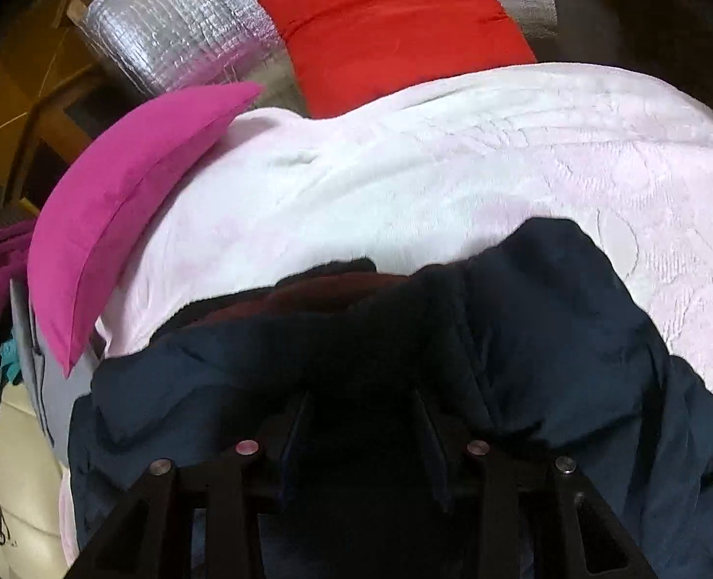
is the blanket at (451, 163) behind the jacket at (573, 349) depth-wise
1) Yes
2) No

1

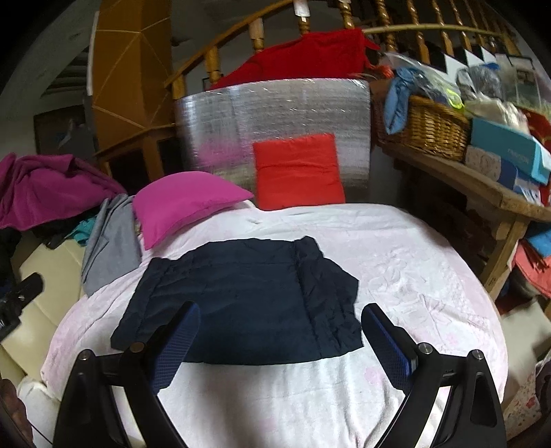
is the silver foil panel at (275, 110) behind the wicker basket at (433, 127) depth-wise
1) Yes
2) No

1

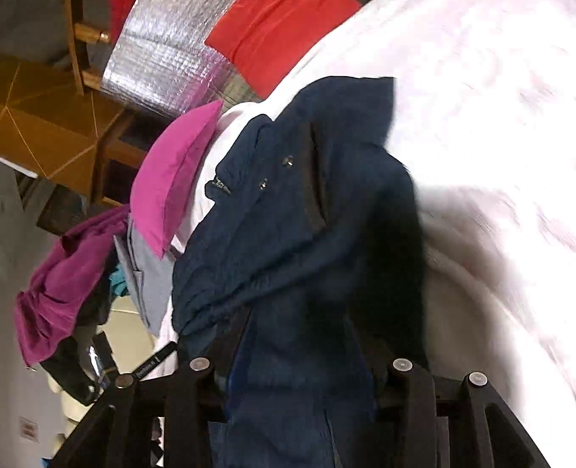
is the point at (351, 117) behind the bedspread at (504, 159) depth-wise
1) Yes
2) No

1

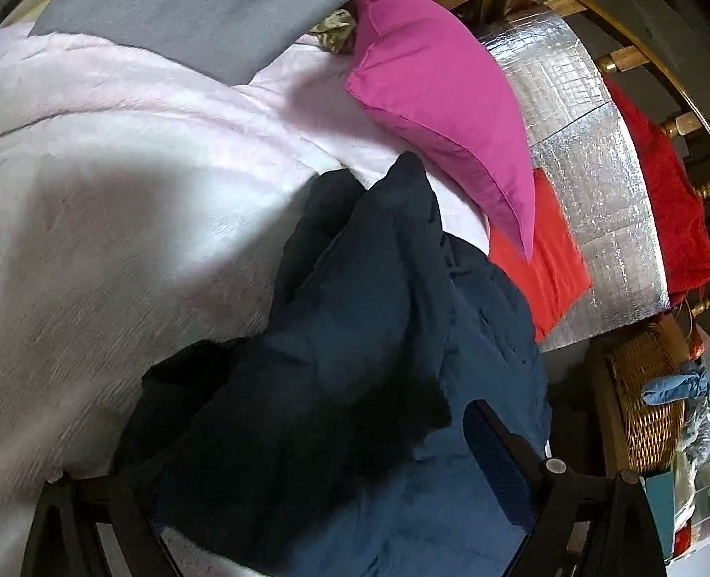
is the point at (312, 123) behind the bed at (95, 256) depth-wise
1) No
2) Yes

2

